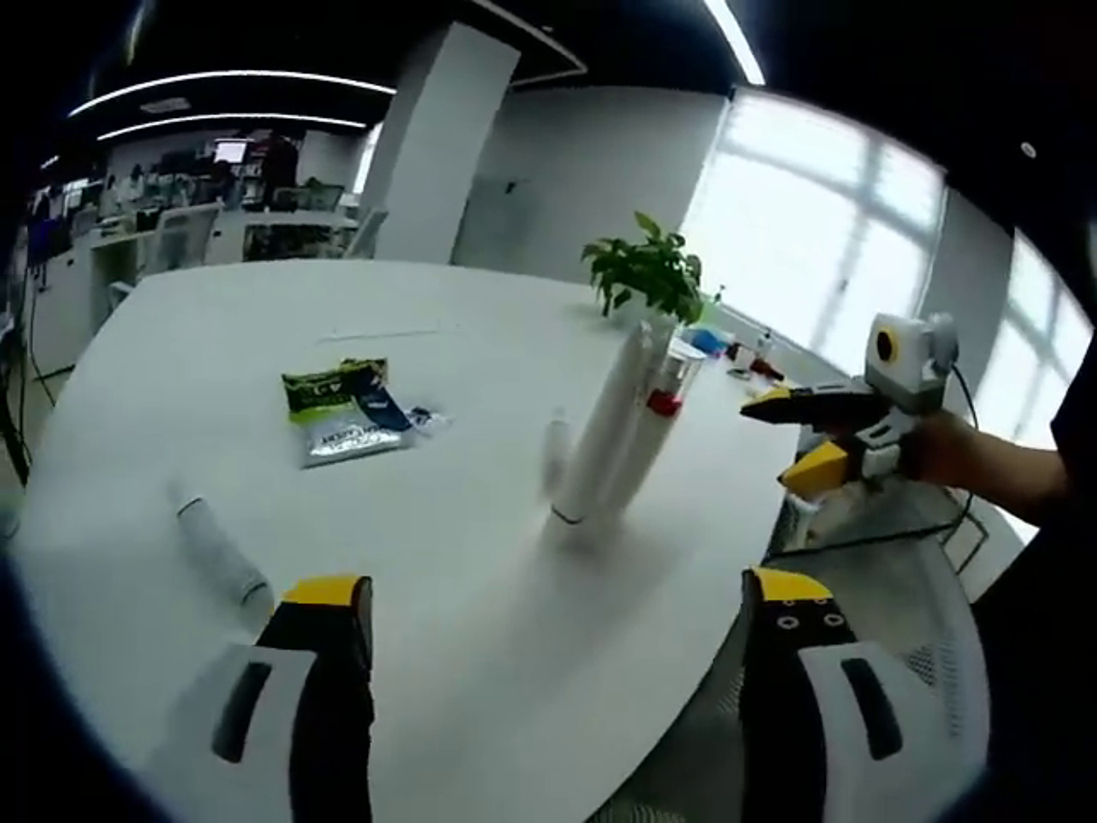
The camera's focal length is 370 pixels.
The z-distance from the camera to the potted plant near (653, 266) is 0.936 m.
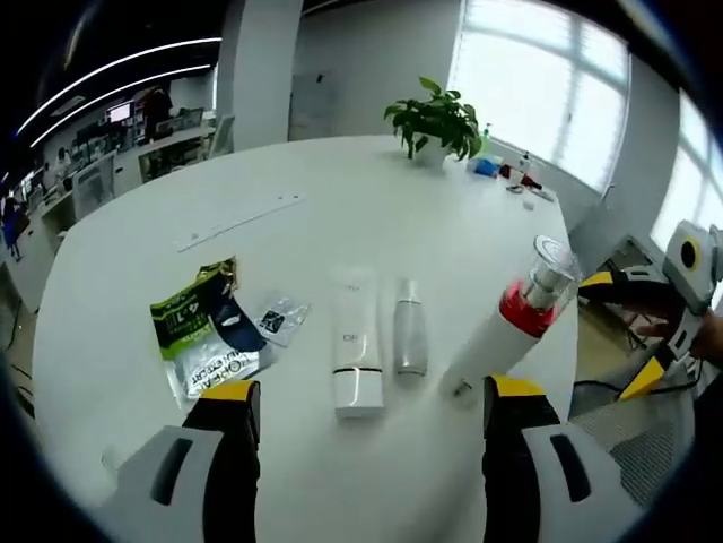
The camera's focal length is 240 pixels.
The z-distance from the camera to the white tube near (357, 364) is 0.190 m.
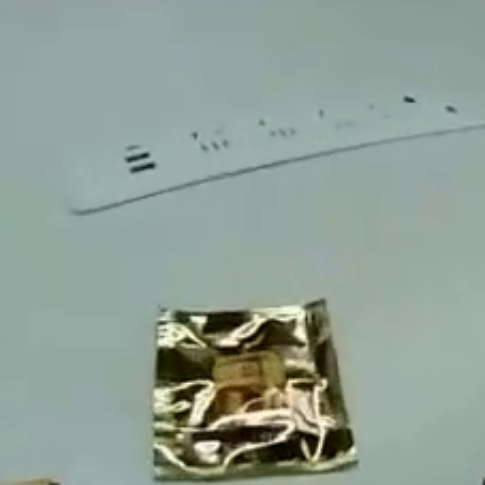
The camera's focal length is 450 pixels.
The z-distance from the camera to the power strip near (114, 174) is 0.216 m.
